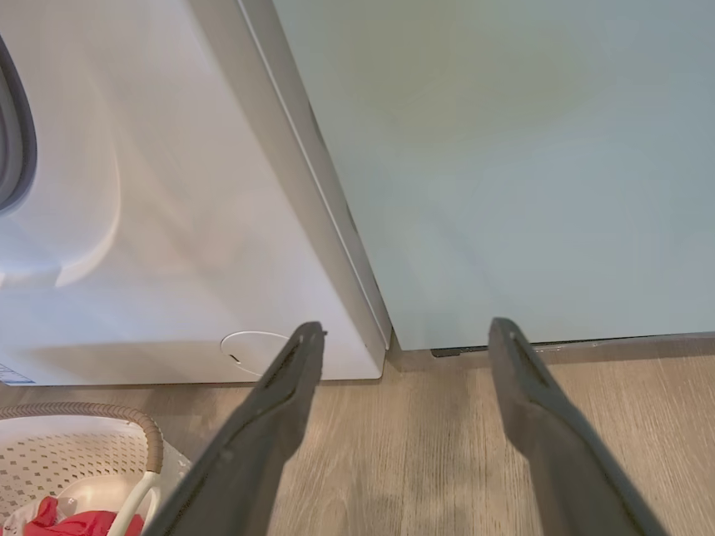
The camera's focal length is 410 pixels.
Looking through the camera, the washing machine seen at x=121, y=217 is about 326 mm away.
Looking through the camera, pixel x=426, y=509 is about 402 mm away.
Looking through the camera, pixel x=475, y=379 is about 480 mm away.
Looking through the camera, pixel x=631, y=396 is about 414 mm away.
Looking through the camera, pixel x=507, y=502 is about 384 mm away.
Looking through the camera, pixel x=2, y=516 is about 483 mm away.
